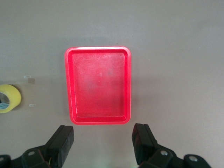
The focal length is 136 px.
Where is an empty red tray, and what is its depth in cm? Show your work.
Pixel: (99, 84)
Opposite edges: (97, 47), (99, 124)
Size in the image = sqrt((99 - 97)^2 + (124 - 47)^2) = 77 px
Real size ≈ 33.0 cm
Distance = focal length * real size / size in the image = 136 * 33.0 / 77 = 58.3 cm
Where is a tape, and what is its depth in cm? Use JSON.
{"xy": [8, 98], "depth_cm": 53.9}
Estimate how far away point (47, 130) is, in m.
0.635
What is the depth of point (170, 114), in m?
0.618
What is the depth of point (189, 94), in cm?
59.8
